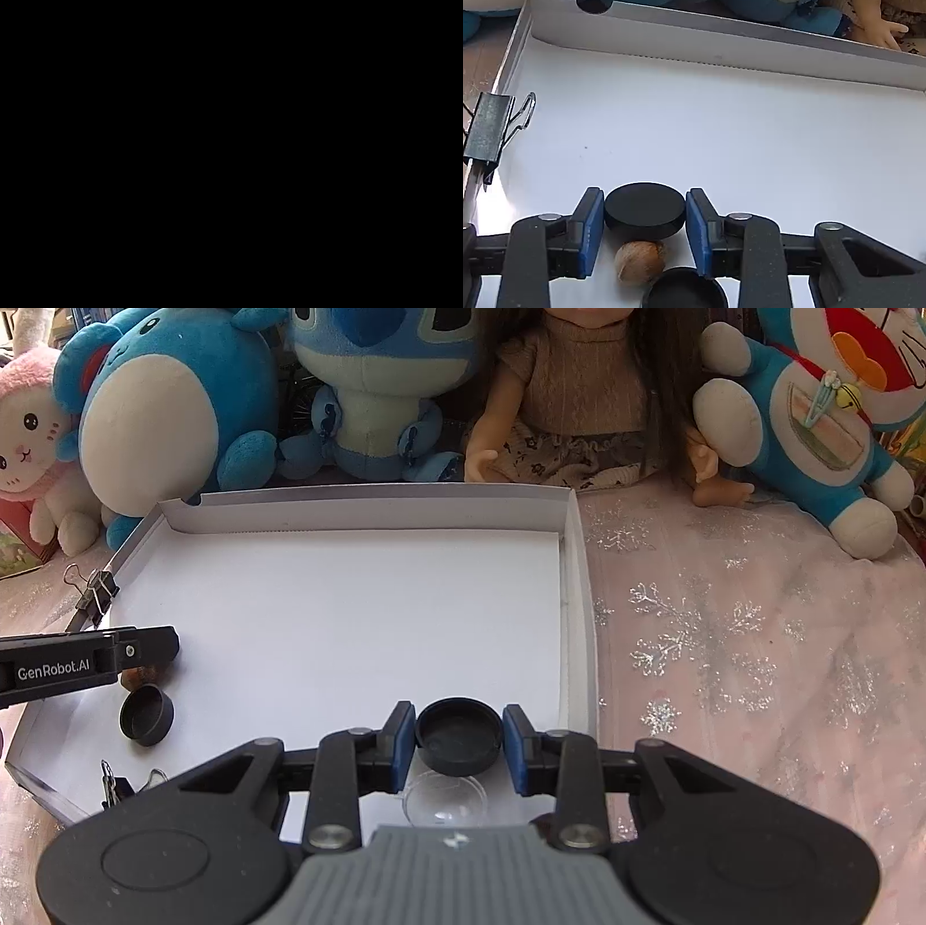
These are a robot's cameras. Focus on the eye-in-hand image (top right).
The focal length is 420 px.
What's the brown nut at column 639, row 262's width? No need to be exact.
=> 19 mm or so.
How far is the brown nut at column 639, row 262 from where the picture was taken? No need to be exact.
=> It's 145 mm away.
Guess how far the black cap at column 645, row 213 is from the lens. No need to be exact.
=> About 153 mm from the camera.
